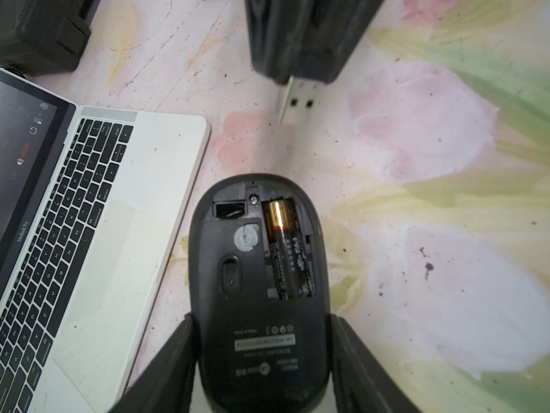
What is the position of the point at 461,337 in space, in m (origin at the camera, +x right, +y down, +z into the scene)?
(0.084, 0.055, 0.111)

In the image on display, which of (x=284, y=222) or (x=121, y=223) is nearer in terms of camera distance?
(x=284, y=222)

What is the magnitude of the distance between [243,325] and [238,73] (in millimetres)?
183

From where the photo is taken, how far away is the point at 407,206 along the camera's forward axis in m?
0.13

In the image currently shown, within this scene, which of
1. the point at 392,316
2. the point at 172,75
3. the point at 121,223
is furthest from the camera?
the point at 172,75

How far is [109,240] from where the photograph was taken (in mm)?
198

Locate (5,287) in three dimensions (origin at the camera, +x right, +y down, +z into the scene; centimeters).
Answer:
(-30.3, 8.5, 24.4)

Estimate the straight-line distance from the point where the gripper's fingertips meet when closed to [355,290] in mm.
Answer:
59

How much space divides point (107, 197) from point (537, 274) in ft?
0.96

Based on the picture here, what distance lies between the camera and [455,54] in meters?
0.14

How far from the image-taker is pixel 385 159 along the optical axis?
13.8 cm

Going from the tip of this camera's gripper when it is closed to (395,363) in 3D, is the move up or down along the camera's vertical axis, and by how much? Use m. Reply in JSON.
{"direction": "down", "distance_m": 0.023}

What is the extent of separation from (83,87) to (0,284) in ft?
0.79

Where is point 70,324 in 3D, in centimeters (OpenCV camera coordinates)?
(-17.8, 9.6, 19.3)

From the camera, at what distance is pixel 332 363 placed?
9.3 cm

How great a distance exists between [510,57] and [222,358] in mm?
195

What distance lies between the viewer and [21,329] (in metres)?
0.22

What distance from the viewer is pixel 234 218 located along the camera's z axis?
0.10 m

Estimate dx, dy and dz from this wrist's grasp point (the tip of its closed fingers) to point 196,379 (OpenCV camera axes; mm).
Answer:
(-44, 54, 50)

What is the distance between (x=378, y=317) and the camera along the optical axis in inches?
4.86

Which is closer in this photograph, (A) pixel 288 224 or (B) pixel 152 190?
(A) pixel 288 224

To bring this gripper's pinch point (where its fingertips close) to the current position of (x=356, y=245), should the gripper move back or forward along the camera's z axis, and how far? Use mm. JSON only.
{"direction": "forward", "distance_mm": 38}

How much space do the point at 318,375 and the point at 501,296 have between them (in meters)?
0.09

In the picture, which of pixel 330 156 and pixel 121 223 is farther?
pixel 121 223

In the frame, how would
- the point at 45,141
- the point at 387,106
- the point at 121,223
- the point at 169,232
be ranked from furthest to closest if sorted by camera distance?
the point at 45,141
the point at 121,223
the point at 169,232
the point at 387,106

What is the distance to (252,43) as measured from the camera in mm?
63

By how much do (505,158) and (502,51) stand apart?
57 millimetres
